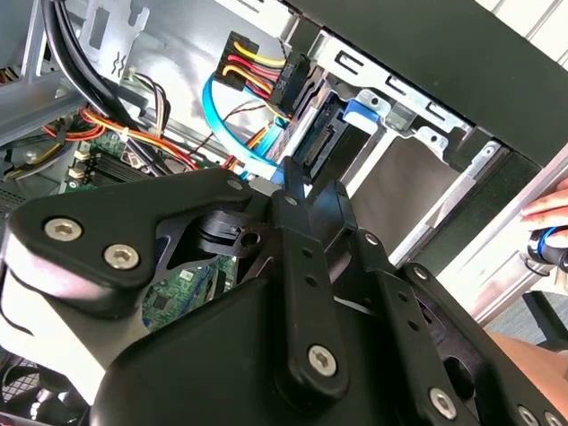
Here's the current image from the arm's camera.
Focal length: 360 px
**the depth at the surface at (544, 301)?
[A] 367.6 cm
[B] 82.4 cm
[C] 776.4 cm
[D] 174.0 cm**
B

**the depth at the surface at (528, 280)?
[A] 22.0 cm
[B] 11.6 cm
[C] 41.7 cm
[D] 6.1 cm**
C

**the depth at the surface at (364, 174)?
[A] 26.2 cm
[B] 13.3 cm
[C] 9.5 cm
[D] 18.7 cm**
D

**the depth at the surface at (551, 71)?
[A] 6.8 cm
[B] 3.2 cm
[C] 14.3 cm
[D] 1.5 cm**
C

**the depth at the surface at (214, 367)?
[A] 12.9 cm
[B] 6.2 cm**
B

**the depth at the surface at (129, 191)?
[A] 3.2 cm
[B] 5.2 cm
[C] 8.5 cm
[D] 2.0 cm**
C

